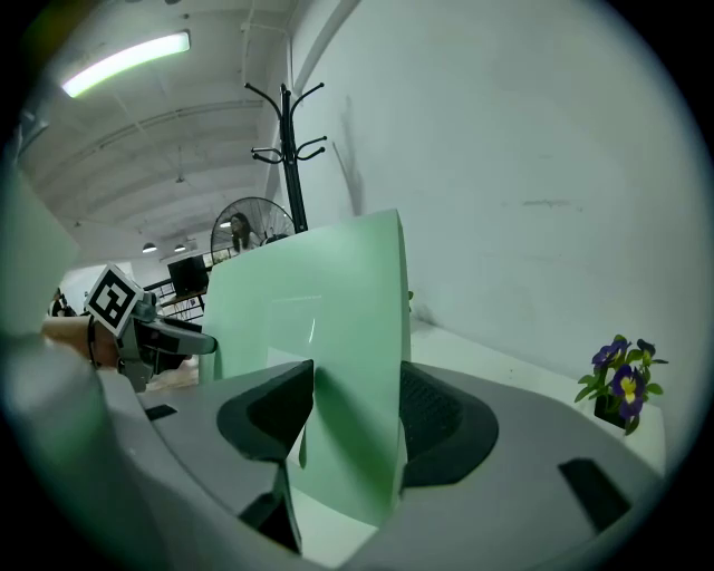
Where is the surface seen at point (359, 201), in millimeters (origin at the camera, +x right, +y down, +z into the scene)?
(7, -311, 617)

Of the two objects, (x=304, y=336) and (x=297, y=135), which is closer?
(x=304, y=336)

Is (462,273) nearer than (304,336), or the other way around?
(304,336)

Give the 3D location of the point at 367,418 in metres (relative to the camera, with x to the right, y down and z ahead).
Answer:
(0.006, 0.089, 0.091)

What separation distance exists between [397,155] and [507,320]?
1.662 feet

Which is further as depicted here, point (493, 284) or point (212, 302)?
point (493, 284)

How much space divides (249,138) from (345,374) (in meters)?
4.250

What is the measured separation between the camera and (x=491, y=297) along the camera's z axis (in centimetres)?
30.9

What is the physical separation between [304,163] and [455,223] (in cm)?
109.8

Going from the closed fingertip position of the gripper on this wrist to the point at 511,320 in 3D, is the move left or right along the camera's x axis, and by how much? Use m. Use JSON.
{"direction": "right", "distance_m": 0.331}

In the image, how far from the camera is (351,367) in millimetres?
102

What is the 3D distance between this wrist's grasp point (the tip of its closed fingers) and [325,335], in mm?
23

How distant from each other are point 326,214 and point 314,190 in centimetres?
22.6

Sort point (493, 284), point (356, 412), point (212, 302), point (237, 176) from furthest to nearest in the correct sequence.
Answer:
point (237, 176) > point (493, 284) > point (212, 302) > point (356, 412)

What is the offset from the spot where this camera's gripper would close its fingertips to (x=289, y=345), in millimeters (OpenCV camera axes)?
(-46, -4, 13)

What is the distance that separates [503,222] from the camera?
255mm

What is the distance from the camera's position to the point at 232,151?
2.467 metres

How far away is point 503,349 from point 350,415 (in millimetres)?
393

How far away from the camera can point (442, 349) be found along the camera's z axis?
1.165ft

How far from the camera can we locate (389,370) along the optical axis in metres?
0.095

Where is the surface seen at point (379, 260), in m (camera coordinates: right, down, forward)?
(0.015, -0.014, 0.112)

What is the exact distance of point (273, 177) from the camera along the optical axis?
2.381 metres

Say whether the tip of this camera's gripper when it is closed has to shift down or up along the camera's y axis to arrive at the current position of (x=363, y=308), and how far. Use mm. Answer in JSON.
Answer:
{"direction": "up", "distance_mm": 35}

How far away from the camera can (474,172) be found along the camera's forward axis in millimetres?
268

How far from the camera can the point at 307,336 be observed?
11.6 cm

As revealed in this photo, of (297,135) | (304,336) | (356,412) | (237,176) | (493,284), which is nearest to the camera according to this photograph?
(356,412)

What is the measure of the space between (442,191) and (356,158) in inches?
15.36
